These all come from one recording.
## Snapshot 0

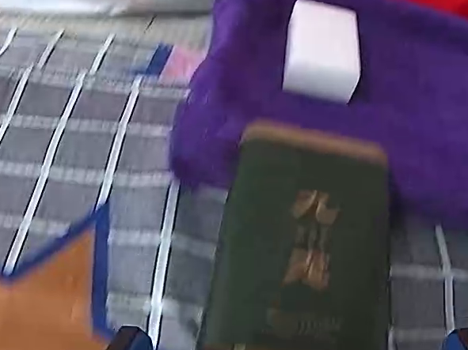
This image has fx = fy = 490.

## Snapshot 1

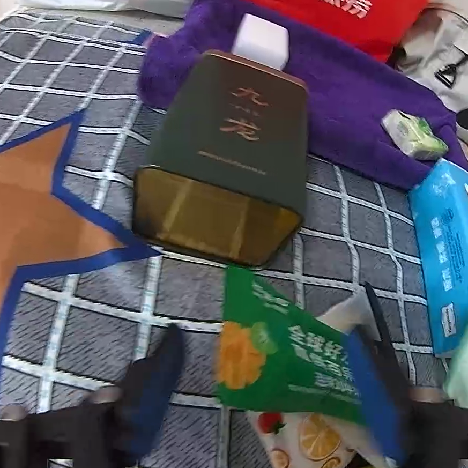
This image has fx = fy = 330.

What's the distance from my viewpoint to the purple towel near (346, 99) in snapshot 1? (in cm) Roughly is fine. Estimated at 34 cm.
